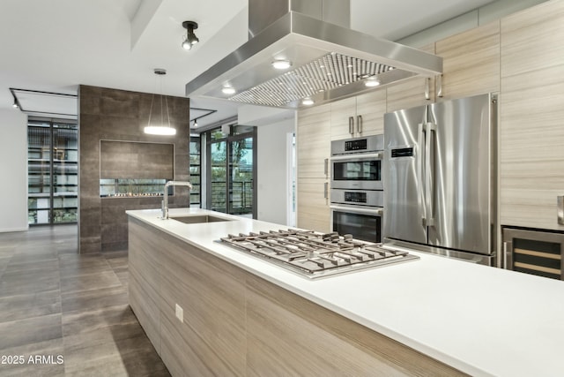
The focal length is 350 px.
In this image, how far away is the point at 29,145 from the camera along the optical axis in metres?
8.87

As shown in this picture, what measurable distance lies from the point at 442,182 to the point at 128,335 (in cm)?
278

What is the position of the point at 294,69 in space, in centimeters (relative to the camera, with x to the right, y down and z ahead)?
(6, -57, 171)

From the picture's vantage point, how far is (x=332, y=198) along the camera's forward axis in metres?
3.95

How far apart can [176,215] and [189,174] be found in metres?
3.73

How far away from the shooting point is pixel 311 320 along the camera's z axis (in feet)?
3.59

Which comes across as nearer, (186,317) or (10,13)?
(186,317)

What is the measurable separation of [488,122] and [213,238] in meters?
2.05

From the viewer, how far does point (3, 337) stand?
278 cm

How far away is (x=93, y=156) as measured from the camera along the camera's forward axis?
5.98 meters

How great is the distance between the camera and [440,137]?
2.79 m

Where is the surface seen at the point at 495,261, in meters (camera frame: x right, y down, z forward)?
(1.53, 0.53, 2.54)

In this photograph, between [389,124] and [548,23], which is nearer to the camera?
[548,23]

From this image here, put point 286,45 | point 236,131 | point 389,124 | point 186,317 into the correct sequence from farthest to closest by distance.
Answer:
point 236,131 → point 389,124 → point 186,317 → point 286,45

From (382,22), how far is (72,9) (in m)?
2.90

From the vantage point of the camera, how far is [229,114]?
8.32 m

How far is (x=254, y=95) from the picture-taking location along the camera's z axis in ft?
7.38

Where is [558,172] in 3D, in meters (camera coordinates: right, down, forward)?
(1.71, -0.10, 2.19)

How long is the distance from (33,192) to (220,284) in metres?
9.43

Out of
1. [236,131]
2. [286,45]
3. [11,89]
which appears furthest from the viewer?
[236,131]

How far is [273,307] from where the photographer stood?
4.19 ft

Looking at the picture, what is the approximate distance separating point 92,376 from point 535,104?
3337 mm

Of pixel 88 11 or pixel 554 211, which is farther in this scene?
pixel 88 11
